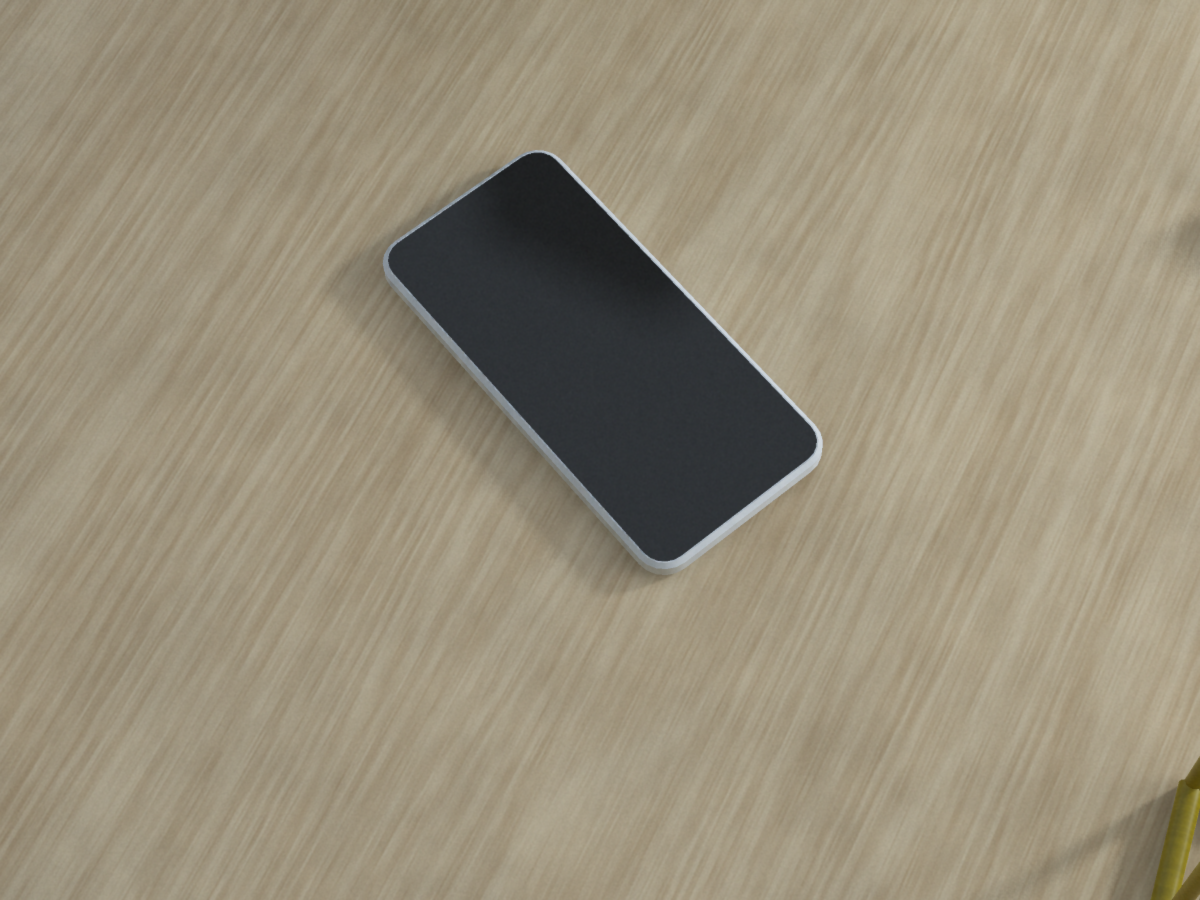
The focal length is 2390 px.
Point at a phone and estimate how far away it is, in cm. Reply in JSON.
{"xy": [603, 361], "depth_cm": 80.4}
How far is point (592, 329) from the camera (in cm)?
81.0
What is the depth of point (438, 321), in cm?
81.2
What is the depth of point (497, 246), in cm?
82.4
